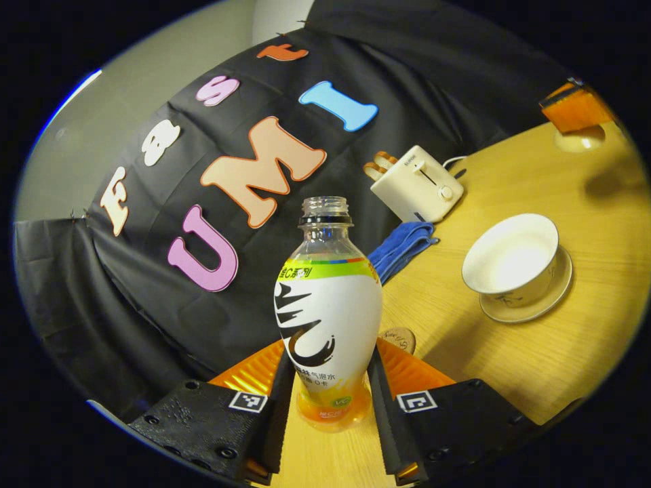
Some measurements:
Q1. what's the real distance the spot at x=454, y=320 to the spot at x=201, y=306
I need it in centimetres. Answer in a sentence.
A1. The straight-line distance between the spot at x=454, y=320 and the spot at x=201, y=306 is 75.3 centimeters.

Q2. what's the real distance the spot at x=188, y=350 to the spot at x=367, y=303
I need it in centimetres. Answer in a sentence.
A2. The straight-line distance between the spot at x=188, y=350 and the spot at x=367, y=303 is 83.1 centimeters.

Q3. what's the real distance the spot at x=518, y=261 to the spot at x=308, y=301
I need it in centimetres. Answer in a sentence.
A3. The straight-line distance between the spot at x=518, y=261 and the spot at x=308, y=301 is 13.6 centimeters.

Q4. What's the depth to the spot at x=454, y=320? I need it in centimetres. Answer in a sentence.
A4. By my estimate, the spot at x=454, y=320 is 17.4 centimeters from the camera.

